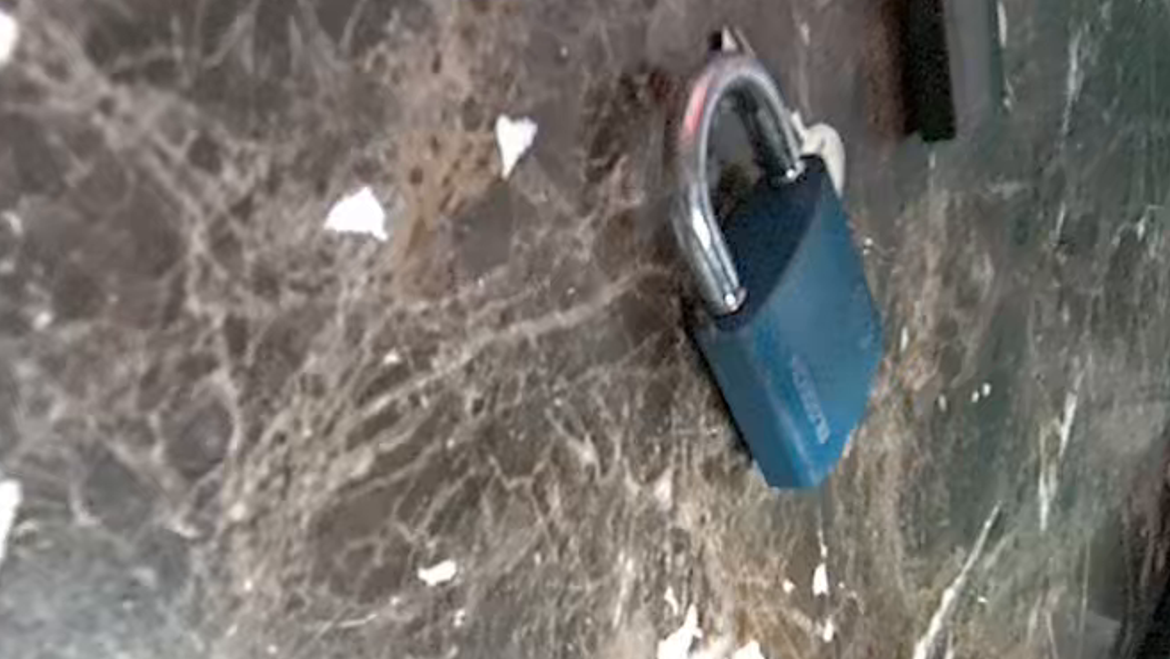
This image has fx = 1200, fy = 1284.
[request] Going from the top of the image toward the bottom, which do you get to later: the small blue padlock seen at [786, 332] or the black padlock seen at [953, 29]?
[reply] The small blue padlock
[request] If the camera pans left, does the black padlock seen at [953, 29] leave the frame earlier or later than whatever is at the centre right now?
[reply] Earlier
